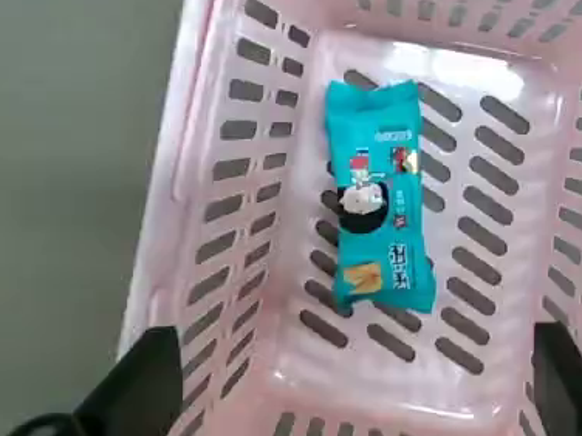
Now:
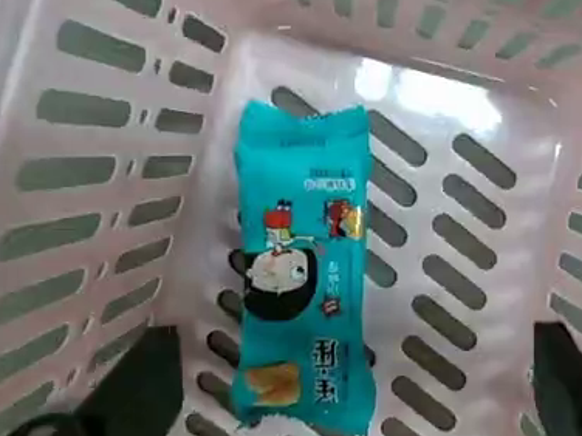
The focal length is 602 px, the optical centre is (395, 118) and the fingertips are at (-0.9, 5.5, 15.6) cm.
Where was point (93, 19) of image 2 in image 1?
[250, 34]
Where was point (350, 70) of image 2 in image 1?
[400, 53]
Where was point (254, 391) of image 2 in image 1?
[350, 283]
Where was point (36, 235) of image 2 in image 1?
[225, 167]
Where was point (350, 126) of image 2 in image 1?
[404, 94]
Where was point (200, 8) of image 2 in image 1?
[298, 19]
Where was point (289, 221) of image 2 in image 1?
[367, 163]
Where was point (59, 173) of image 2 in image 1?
[234, 130]
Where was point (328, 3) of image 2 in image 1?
[383, 7]
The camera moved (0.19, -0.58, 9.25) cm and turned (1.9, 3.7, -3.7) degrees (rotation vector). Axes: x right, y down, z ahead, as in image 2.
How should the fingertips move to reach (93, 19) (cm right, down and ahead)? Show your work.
In image 1: (250, 34)
Lens distortion: small
Corrected for the turn = (250, 34) rotated by (-1.9, -3.7, 3.7) degrees = (214, 42)
Disparity in x = 214 - 93 = 121 px
Pixels from centre = 214 - 395 = -181 px
Depth = (focal length * move right - pixels from centre * move ahead) / disparity = (602 * 0.19 - (-181) * 9.25) / 121 = (114.38 - (-1674.25)) / 121 = 1788.63 / 121 = 14.8 cm
Right of the camera = (x - centre x) * depth / focal length = (93 - 395) * 14.8 / 602 = -7.4 cm
Down from the camera = (y - centre y) * depth / focal length = (19 - 118) * 14.8 / 602 = -2.4 cm
From the fingertips = (right, down, depth) - fingertips = (-7.4, -2.4, 14.8) - (-0.9, 5.5, 15.6) = (-6.5, -7.9, -0.8) cm
Is that point where the fingertips would close? no
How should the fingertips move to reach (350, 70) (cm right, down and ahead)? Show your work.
In image 1: (400, 53)
Lens distortion: small, but the point shifts too little to triangulate reliably
Depth ~ 26.5 cm
Right of the camera = (x - centre x) * depth / focal length = (350 - 395) * 26.5 / 602 = -2.0 cm
Down from the camera = (y - centre y) * depth / focal length = (70 - 118) * 26.5 / 602 = -2.1 cm
From the fingertips = (right, down, depth) - fingertips = (-2.0, -2.1, 26.5) - (-0.9, 5.5, 15.6) = (-1.1, -7.6, 10.9) cm
Is that point where the fingertips would close? no
